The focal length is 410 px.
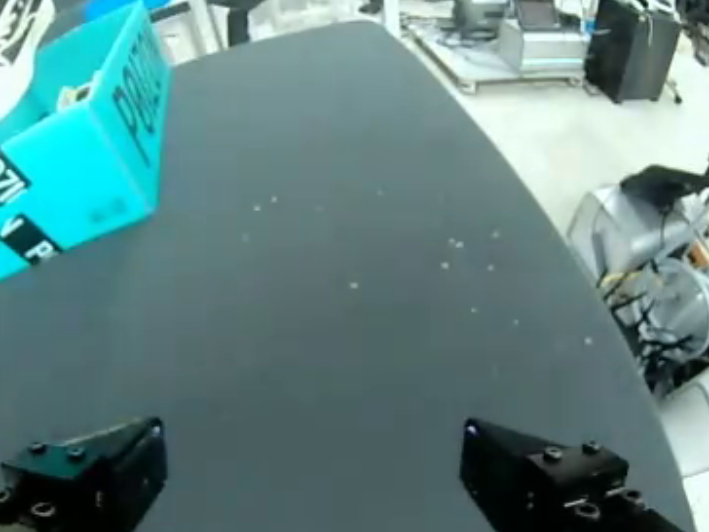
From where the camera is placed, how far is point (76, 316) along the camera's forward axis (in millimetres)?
341

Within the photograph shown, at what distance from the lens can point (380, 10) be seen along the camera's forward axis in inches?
48.99

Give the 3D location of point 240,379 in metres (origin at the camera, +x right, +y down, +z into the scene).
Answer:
(-0.085, 0.086, 0.296)

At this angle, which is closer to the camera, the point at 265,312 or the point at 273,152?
the point at 265,312

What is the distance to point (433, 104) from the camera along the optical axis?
488 millimetres

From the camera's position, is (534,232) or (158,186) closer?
(534,232)

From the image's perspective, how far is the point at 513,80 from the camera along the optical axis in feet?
5.86

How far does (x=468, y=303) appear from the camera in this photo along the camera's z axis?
319mm

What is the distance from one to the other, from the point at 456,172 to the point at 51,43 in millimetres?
696

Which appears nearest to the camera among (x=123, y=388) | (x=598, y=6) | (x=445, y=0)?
(x=123, y=388)

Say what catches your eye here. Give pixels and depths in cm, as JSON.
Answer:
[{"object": "shoebox", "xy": [59, 168], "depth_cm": 31.8}]

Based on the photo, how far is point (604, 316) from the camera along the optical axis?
0.30 metres

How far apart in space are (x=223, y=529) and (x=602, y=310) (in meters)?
0.34

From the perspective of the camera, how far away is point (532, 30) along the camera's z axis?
5.232ft

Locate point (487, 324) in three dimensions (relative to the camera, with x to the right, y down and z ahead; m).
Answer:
(0.104, 0.044, 0.307)

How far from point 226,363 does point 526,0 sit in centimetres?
203.3

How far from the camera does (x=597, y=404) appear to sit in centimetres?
26.0

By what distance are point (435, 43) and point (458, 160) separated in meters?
1.93
